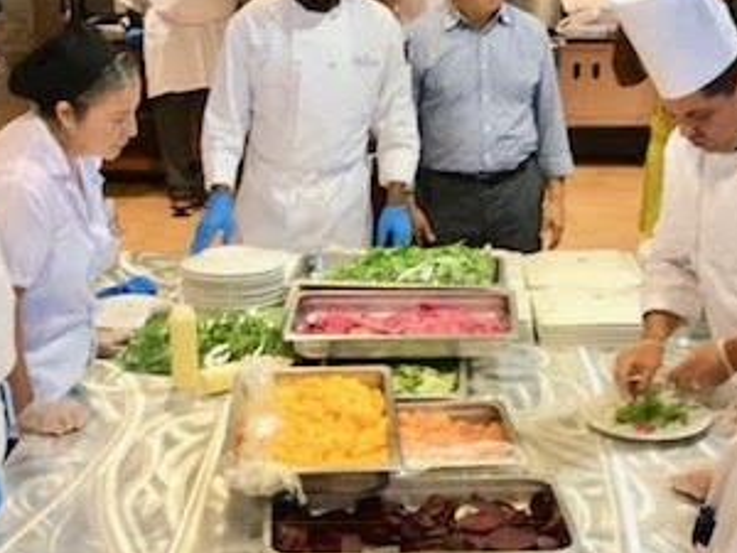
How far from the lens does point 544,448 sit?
7.62 feet

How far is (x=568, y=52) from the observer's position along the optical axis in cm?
732

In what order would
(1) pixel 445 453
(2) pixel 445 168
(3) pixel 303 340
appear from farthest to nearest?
1. (2) pixel 445 168
2. (3) pixel 303 340
3. (1) pixel 445 453

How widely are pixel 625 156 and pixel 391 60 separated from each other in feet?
13.8

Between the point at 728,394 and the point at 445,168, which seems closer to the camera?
the point at 728,394

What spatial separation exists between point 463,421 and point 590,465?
9.4 inches

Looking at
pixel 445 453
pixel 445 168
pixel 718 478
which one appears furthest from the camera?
pixel 445 168

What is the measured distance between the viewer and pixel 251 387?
7.84 ft

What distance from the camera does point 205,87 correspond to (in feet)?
22.8

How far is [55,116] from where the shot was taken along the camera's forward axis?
266 cm

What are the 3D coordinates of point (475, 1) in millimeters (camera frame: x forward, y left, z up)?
(3874, -299, 770)

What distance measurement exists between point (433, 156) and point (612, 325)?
4.55 feet

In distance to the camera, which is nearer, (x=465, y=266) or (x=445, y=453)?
(x=445, y=453)

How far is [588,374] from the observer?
8.68ft

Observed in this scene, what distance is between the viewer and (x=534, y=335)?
2.84m

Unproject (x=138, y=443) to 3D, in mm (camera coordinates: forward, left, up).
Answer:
(2391, 394, -287)

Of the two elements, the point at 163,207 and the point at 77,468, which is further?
the point at 163,207

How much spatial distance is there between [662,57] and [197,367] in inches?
40.4

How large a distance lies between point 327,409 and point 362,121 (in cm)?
169

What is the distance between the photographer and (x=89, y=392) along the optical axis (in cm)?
262

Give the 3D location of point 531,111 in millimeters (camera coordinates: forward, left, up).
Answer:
(4040, -477, 481)

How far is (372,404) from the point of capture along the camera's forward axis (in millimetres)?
2333

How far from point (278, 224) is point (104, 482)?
178 centimetres
